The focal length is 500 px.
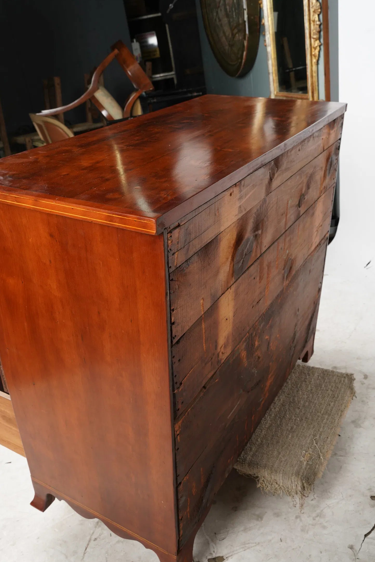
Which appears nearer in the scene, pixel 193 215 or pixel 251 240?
pixel 193 215

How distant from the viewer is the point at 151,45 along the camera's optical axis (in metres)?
5.70

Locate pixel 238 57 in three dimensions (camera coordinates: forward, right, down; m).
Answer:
(4.36, 0.44, -1.92)

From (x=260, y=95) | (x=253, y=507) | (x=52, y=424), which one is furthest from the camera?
(x=260, y=95)

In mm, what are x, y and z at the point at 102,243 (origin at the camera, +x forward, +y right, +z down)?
(1022, -173, -77)

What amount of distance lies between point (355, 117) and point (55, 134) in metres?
2.44

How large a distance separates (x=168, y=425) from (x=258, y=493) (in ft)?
2.68

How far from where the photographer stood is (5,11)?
4274mm

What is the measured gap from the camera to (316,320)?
7.94 ft

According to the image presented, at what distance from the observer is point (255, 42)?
4004 millimetres

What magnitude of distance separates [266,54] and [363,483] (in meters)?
3.28

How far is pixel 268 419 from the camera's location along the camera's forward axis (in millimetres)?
1971

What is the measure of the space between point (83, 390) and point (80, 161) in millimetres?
593

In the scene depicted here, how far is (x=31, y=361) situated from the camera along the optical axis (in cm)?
138

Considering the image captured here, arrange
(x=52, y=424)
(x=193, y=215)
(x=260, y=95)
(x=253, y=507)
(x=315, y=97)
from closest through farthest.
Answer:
1. (x=193, y=215)
2. (x=52, y=424)
3. (x=253, y=507)
4. (x=315, y=97)
5. (x=260, y=95)

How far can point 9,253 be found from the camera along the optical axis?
4.00 ft

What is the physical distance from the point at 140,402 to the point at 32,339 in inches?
14.5

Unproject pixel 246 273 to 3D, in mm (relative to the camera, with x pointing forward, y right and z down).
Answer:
(1366, 161, -21)

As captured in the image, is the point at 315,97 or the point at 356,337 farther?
the point at 315,97

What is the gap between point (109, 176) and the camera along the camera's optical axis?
45.2 inches

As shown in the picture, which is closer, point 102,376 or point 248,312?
point 102,376

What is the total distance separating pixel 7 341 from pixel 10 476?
0.79 meters

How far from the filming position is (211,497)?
1.52m
